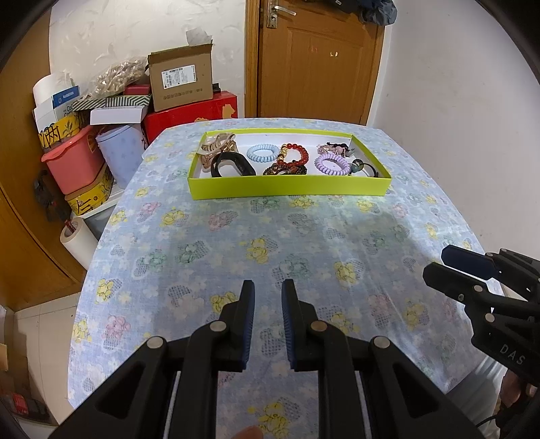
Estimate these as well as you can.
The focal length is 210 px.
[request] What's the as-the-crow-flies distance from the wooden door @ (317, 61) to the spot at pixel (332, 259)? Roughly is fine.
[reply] 112 centimeters
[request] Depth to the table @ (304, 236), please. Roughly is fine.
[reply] 22 centimeters
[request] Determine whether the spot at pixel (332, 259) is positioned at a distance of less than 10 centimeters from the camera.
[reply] no
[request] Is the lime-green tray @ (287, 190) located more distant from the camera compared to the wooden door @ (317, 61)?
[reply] no
